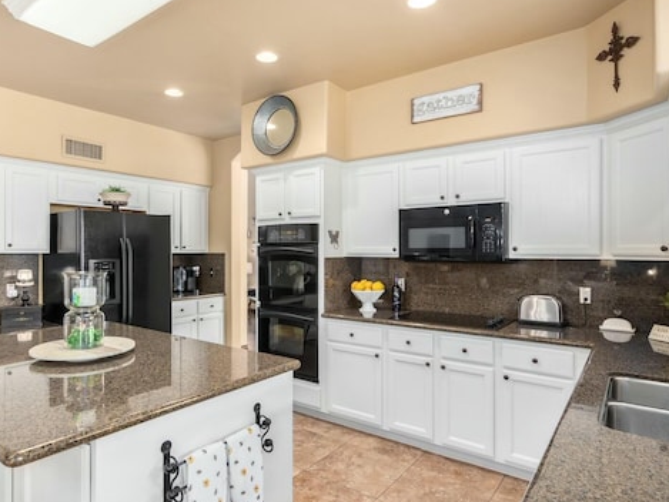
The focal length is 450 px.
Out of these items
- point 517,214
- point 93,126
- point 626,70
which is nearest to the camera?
point 626,70

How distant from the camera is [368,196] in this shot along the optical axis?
3.75 meters

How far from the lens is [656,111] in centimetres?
258

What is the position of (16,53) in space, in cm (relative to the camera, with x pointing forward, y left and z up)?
(282, 214, 133)

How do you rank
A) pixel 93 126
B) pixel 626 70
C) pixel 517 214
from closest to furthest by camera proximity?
pixel 626 70
pixel 517 214
pixel 93 126

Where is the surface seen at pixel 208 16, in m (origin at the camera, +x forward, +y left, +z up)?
(2.48, 0.71, 1.33)

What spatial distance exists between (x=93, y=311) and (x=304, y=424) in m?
2.17

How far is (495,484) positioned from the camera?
9.22ft

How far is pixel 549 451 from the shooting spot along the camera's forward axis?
1209 mm

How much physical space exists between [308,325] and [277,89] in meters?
1.96

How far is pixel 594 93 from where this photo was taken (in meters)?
2.83

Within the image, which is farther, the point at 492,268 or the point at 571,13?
the point at 492,268

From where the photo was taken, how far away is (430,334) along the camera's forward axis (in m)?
3.13

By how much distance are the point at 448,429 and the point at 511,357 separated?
2.15 feet

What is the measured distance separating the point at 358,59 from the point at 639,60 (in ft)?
5.22

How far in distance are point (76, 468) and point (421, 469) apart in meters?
2.26

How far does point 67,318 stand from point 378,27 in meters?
2.34

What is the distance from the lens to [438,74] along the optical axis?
3380 mm

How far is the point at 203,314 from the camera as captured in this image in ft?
16.0

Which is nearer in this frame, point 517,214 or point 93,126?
point 517,214

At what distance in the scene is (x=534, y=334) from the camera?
2.85m

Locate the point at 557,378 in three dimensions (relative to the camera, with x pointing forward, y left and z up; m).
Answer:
(2.72, -1.24, -0.72)

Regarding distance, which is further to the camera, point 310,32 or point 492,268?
point 492,268
